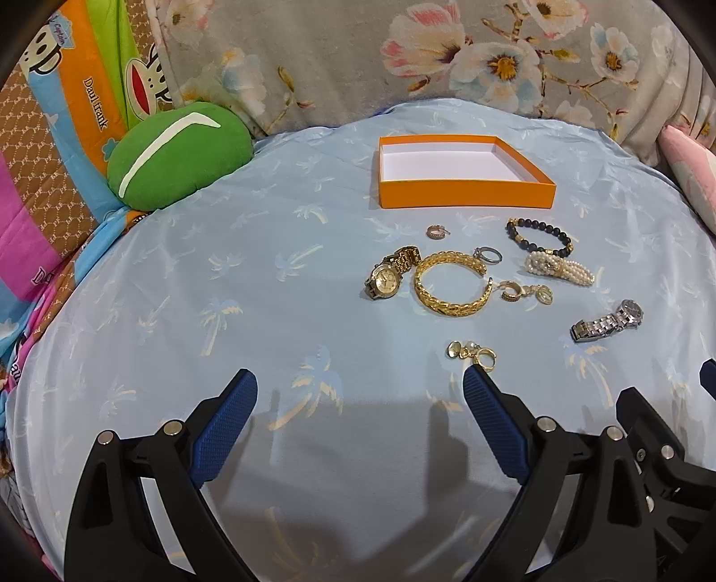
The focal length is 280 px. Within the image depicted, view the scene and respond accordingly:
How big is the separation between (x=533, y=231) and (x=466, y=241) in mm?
80

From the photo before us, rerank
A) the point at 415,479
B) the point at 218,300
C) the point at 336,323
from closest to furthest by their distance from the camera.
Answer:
1. the point at 415,479
2. the point at 336,323
3. the point at 218,300

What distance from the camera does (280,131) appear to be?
1.886 ft

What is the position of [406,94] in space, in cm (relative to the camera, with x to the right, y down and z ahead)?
(10.6, -43.3, 48.9)

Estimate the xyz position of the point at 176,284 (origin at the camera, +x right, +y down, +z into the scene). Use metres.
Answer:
(-0.186, -0.006, 0.238)

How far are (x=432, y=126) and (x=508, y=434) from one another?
53.5 centimetres

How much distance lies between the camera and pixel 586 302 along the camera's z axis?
0.156 m

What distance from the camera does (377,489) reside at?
0.337 ft

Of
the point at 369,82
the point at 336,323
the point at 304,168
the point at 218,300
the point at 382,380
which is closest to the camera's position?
the point at 382,380

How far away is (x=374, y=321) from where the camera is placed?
0.579ft

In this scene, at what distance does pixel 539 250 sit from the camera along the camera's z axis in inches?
7.82

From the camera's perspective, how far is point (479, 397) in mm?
94

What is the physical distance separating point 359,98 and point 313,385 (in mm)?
604

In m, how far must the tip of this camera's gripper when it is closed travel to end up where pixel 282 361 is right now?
0.057

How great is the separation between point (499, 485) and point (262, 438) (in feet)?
0.404

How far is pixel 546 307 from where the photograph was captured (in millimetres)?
162

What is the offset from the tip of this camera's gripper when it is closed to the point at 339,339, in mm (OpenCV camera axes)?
(-11, -4, 39)

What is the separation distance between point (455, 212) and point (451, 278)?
103 mm

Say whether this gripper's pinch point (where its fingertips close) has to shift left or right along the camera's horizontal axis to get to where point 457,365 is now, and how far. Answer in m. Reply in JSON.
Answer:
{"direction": "right", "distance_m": 0.057}

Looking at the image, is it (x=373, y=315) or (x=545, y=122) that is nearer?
(x=373, y=315)

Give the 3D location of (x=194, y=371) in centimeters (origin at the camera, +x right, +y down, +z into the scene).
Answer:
(-11.3, 5.6, 16.1)

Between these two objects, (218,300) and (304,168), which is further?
(304,168)

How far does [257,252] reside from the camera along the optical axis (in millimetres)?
257

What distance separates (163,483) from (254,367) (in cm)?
12.0

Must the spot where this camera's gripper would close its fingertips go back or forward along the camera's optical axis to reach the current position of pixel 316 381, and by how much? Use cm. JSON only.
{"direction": "forward", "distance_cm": 2.0}

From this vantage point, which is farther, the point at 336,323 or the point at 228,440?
the point at 336,323

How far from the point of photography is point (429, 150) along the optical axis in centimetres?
40.4
